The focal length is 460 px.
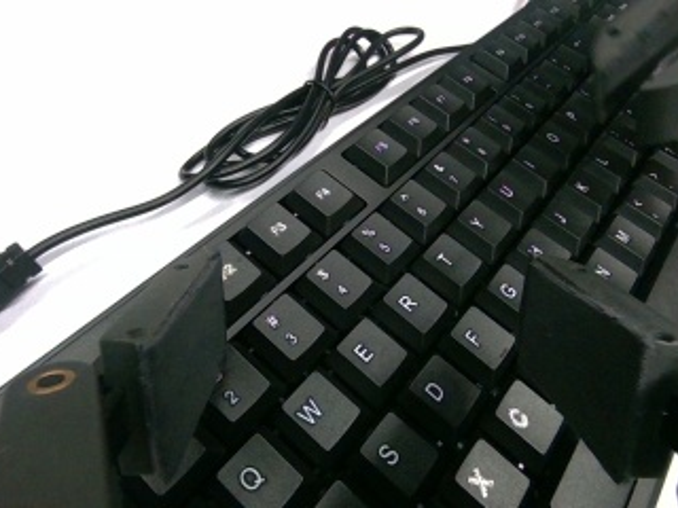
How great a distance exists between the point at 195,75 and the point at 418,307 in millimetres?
140

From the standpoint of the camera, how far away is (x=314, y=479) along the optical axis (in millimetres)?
97

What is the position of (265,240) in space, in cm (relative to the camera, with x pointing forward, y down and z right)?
(12.5, -0.4, -2.0)

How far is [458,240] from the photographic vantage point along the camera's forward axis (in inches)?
5.47

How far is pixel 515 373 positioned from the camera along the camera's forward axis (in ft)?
0.395

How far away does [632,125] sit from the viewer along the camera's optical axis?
183 millimetres

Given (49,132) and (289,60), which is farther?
(289,60)

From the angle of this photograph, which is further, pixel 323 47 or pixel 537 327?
pixel 323 47

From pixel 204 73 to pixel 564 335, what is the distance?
0.577 feet

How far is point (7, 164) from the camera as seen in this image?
153 millimetres

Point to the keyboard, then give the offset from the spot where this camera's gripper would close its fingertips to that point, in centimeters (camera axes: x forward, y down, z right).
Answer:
[602,155], offset (5.6, -4.4, 8.9)

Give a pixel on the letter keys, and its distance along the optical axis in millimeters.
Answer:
(414, 295), 124 millimeters

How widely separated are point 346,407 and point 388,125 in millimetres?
99

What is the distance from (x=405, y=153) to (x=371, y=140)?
12 millimetres

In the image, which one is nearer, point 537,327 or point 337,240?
point 537,327

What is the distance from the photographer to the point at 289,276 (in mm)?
124

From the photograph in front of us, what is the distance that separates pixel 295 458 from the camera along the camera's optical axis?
0.098 metres

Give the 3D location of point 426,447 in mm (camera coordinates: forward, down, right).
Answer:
(103, 44, 20)

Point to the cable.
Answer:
(308, 104)

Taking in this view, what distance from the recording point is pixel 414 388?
110 millimetres
